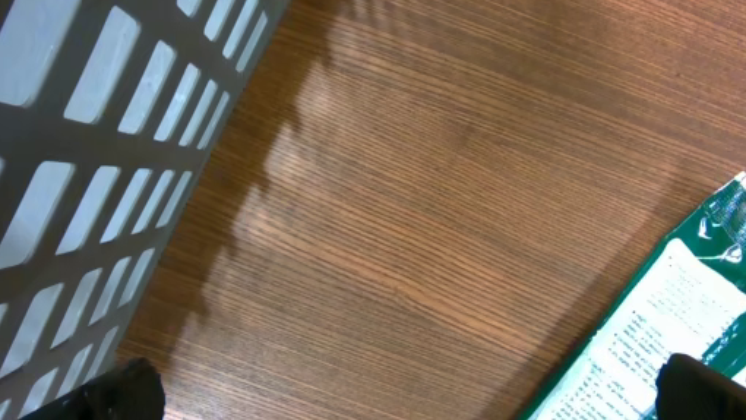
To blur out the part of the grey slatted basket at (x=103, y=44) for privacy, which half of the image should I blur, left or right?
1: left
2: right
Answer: 1
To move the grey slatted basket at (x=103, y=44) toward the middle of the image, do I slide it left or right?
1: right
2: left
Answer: 1
